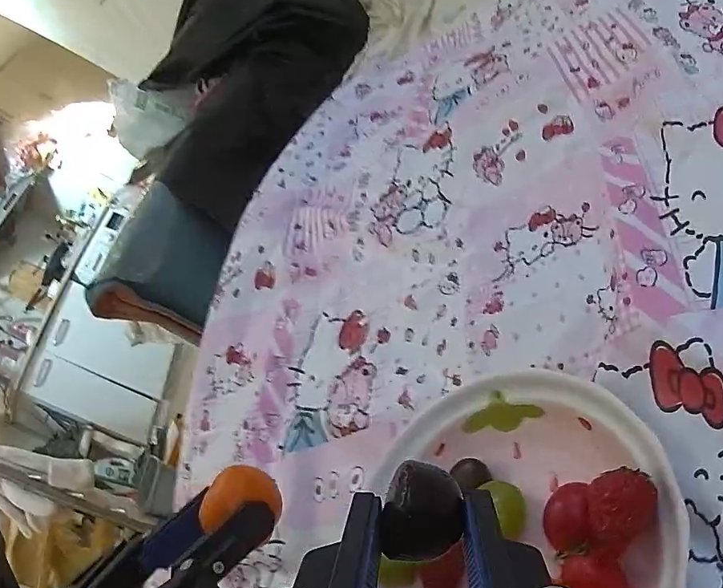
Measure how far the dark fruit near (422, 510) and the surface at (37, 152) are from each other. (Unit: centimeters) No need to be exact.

323 cm

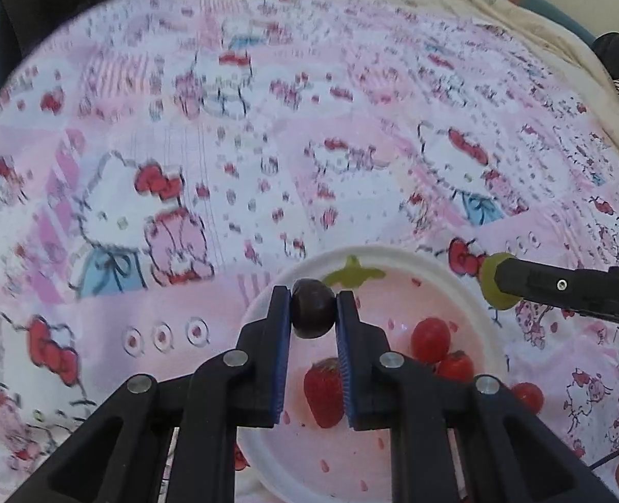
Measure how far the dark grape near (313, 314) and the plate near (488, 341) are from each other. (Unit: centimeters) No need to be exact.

18 cm

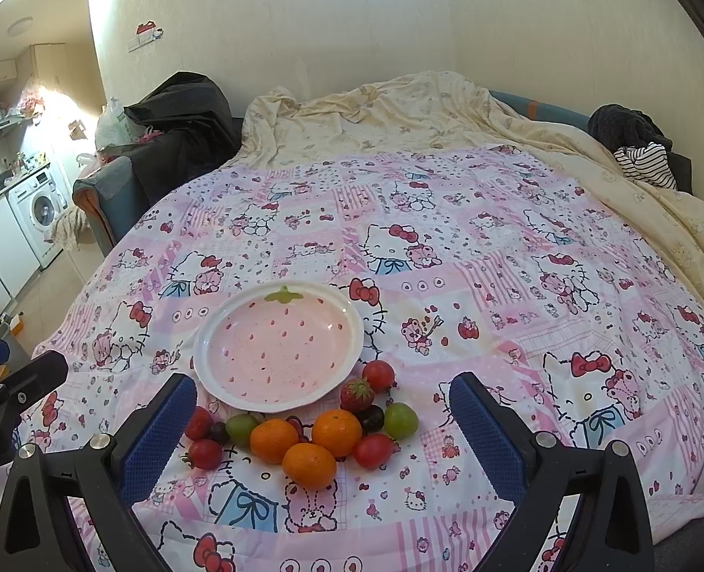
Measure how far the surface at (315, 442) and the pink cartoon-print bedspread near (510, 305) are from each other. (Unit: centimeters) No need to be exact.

28 cm

